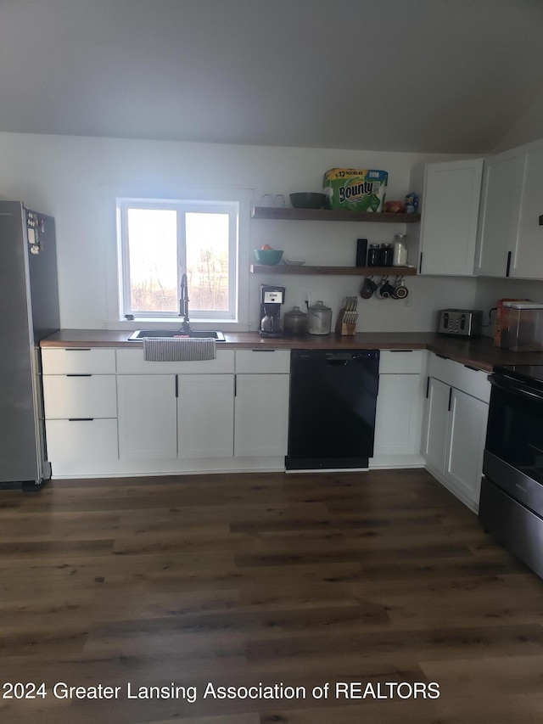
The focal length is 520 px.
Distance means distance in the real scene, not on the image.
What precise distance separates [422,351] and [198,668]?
241cm

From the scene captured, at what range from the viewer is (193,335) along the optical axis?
3.58m

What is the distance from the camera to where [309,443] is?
3.47 metres

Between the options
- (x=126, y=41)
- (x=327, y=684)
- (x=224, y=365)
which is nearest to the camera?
(x=327, y=684)

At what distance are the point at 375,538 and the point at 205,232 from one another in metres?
2.40

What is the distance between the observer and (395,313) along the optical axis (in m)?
3.98

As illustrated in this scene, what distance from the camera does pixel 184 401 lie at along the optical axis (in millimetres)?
3344

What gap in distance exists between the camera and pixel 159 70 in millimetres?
2875

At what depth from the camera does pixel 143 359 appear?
3258mm

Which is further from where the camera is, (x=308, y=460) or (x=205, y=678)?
(x=308, y=460)

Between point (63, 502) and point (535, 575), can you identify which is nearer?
point (535, 575)

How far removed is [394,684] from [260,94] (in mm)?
3063

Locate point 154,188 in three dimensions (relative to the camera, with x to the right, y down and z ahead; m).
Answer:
(-0.81, -1.20, 3.59)

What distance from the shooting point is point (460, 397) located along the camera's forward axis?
10.0ft

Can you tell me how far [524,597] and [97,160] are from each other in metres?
3.56

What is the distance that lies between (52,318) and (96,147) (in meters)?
1.21

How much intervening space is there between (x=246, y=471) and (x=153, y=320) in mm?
1285

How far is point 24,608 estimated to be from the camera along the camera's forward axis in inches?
82.5

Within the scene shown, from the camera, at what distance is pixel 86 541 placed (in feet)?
8.58

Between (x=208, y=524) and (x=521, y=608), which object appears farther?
(x=208, y=524)

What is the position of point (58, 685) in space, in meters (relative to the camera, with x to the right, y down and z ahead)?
(-0.71, 1.09, 1.73)

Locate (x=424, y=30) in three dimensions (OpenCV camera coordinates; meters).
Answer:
(0.79, -1.71, 2.66)

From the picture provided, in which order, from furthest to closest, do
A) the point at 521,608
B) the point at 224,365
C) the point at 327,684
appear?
the point at 224,365, the point at 521,608, the point at 327,684
